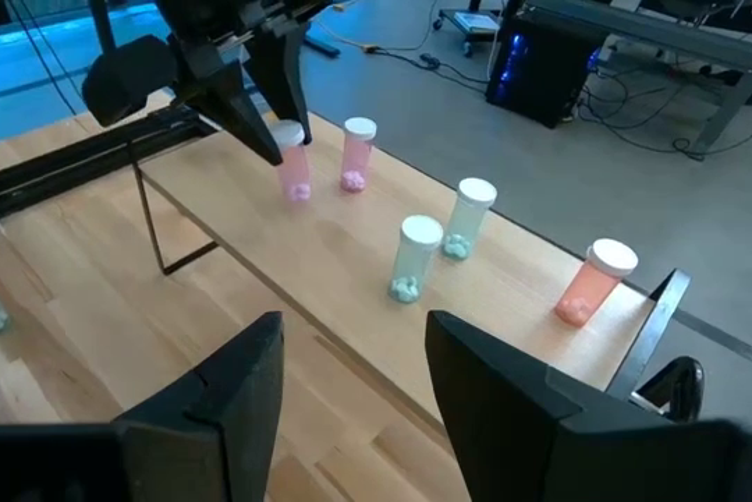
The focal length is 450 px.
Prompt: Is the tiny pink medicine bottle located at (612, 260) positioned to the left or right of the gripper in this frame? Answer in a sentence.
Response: To center on the tiny pink medicine bottle located at (612, 260), the arm must translate right.

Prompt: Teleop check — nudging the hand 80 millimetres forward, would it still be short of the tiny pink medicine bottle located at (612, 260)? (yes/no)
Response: Yes.

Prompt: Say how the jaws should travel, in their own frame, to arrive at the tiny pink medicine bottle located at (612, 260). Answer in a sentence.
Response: The gripper should go 170 millimetres to the right, 47 millimetres down and 162 millimetres forward.

